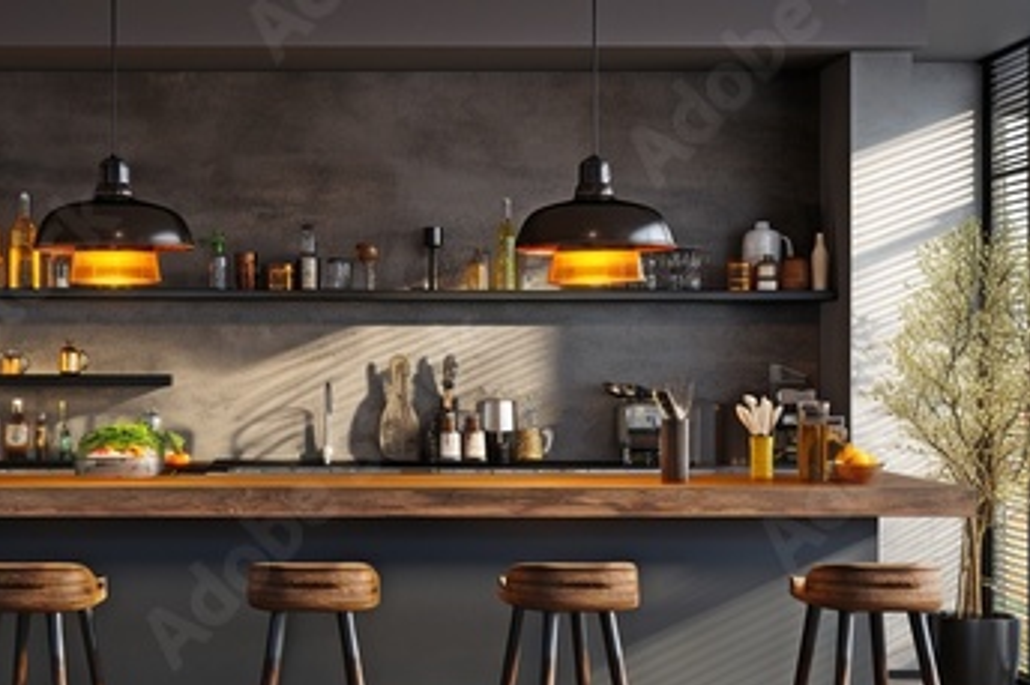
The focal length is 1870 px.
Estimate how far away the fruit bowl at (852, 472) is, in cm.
570.9
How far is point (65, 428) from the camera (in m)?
8.391
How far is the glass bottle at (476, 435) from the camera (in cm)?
833.6
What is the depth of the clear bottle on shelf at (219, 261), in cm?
828.5
